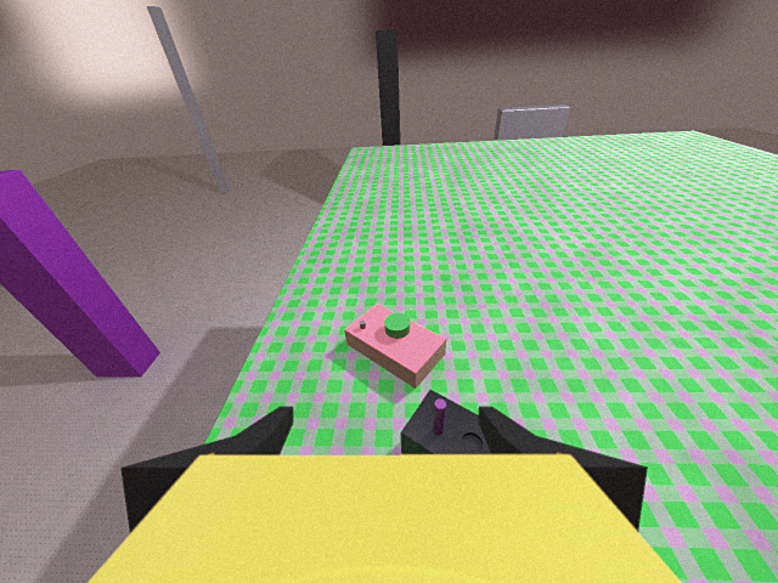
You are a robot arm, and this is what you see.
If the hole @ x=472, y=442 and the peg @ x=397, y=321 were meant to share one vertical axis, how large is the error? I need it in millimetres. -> Roughly 129 millimeters
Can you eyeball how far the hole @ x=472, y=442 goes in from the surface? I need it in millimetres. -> Roughly 3 millimeters
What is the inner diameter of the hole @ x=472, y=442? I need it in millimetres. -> Roughly 13 millimeters
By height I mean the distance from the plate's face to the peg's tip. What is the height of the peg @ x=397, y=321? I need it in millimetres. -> Roughly 11 millimeters
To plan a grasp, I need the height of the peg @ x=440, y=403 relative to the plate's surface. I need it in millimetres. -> Roughly 31 millimeters
